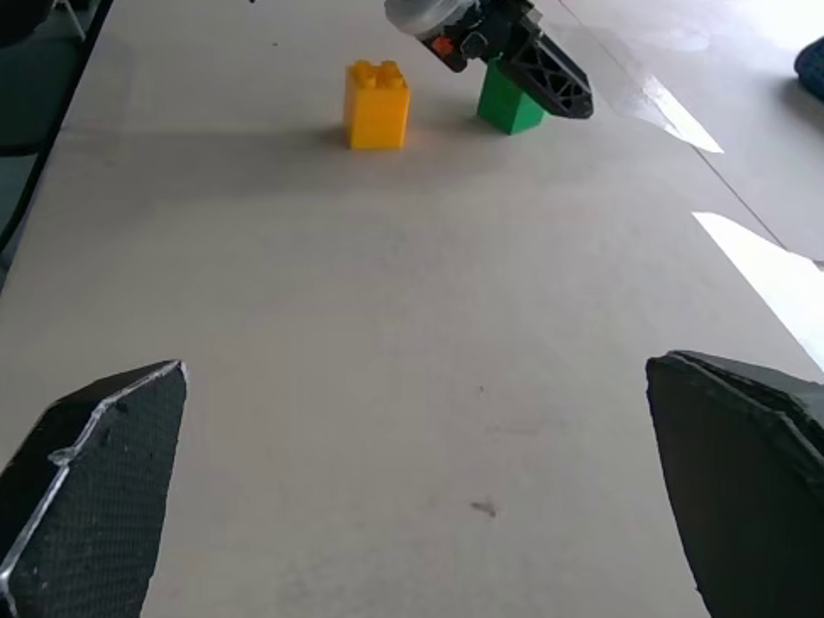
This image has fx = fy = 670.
I'd like to know the width of the yellow cube seen at <378, 92>. I need it in centimetres. Reply in plain English.
To fit around the yellow cube seen at <378, 92>, the fingers should spread 3.4 centimeters.
What's the distance to the yellow cube seen at <378, 92> from the camera position? I need it in centimetres. Reply in plain English.
As far as I can tell, the yellow cube seen at <378, 92> is 35.1 centimeters from the camera.
